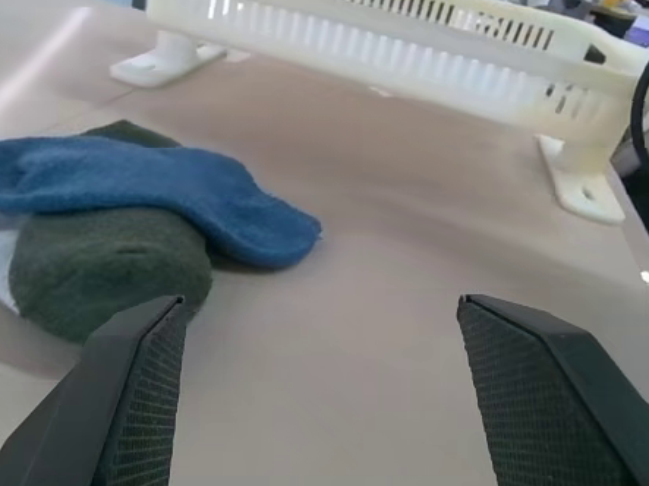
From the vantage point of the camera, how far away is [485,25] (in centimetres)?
55.0

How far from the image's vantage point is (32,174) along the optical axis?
0.245 metres

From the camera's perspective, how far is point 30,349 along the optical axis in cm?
19.3

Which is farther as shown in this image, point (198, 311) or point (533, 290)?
point (533, 290)

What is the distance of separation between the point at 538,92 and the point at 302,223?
173 mm

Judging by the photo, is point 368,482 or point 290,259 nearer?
point 368,482

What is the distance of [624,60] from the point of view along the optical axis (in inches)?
17.13

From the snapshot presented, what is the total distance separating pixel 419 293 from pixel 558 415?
0.210 metres

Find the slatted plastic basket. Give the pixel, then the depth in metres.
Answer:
(415, 38), 0.354 metres

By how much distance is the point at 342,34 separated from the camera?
36.4 cm

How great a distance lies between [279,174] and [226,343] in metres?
0.170

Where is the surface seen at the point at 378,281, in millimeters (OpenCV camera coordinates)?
(26, 19, 284)

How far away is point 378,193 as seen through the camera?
374 mm

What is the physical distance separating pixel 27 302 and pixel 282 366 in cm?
9.3

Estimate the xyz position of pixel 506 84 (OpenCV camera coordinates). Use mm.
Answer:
(108, -95, 361)

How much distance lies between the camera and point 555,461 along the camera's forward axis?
73mm

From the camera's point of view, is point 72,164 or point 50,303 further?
point 72,164

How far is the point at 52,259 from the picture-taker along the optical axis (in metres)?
0.191
